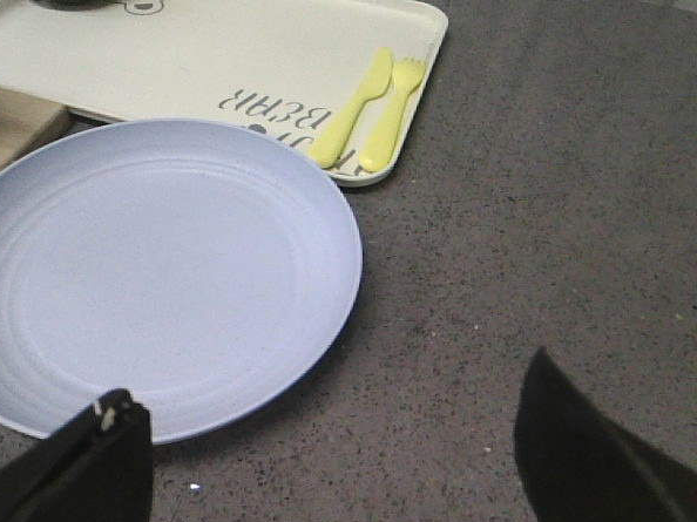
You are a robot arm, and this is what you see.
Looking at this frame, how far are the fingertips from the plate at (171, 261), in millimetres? 247 millimetres
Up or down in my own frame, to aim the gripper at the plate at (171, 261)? down
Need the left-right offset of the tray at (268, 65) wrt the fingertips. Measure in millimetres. left by 48 millimetres
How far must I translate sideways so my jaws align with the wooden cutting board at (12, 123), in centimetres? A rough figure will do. left by 21 centimetres
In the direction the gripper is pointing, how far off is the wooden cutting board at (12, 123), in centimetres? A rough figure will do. 31 centimetres
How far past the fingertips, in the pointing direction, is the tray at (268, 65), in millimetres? 412 millimetres
